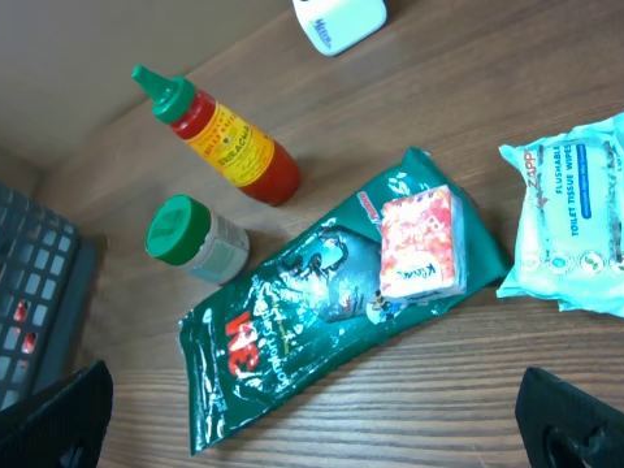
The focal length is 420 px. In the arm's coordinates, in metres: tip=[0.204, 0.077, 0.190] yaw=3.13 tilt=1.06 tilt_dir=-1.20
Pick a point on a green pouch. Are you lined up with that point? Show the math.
Green pouch: at (287, 323)
Where the gripper would land if lowered vertically: (508, 438)
Error right in the picture ≈ -0.153 m
Error up in the picture ≈ 0.090 m
Picture right, in the arm's axes = (cos(yaw), sin(yaw)) = (cos(3.13), sin(3.13)) = (-1.000, 0.012)
Picture up, in the arm's axes = (-sin(yaw), cos(yaw)) = (-0.012, -1.000)
Move = error right * picture right + error up * picture up = -0.153 * (-1.000, 0.012) + 0.090 * (-0.012, -1.000) = (0.152, -0.092) m
New position = tip + move = (0.204, 0.077) + (0.152, -0.092) = (0.356, -0.015) m
Length of the move = sqrt(0.152^2 + (-0.092)^2) = 0.178 m
Lined up (within 0.02 m)? 0.178 >= 0.02, so no
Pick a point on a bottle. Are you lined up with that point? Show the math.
Bottle: at (254, 161)
Where the gripper would land if lowered vertically: (508, 438)
Error right in the picture ≈ -0.163 m
Error up in the picture ≈ 0.232 m
Picture right, in the arm's axes = (cos(yaw), sin(yaw)) = (cos(3.13), sin(3.13)) = (-1.000, 0.012)
Picture up, in the arm's axes = (-sin(yaw), cos(yaw)) = (-0.012, -1.000)
Move = error right * picture right + error up * picture up = -0.163 * (-1.000, 0.012) + 0.232 * (-0.012, -1.000) = (0.160, -0.234) m
New position = tip + move = (0.204, 0.077) + (0.160, -0.234) = (0.364, -0.157) m
Length of the move = sqrt(0.160^2 + (-0.234)^2) = 0.283 m
Lined up (within 0.02 m)? 0.283 >= 0.02, so no
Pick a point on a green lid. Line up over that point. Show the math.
Green lid: at (181, 225)
Where the gripper would land if lowered vertically: (508, 438)
Error right in the picture ≈ -0.228 m
Error up in the picture ≈ 0.175 m
Picture right, in the arm's axes = (cos(yaw), sin(yaw)) = (cos(3.13), sin(3.13)) = (-1.000, 0.012)
Picture up, in the arm's axes = (-sin(yaw), cos(yaw)) = (-0.012, -1.000)
Move = error right * picture right + error up * picture up = -0.228 * (-1.000, 0.012) + 0.175 * (-0.012, -1.000) = (0.226, -0.178) m
New position = tip + move = (0.204, 0.077) + (0.226, -0.178) = (0.430, -0.101) m
Length of the move = sqrt(0.226^2 + (-0.178)^2) = 0.288 m
Lined up before moving (within 0.02 m)? 0.288 >= 0.02, so no
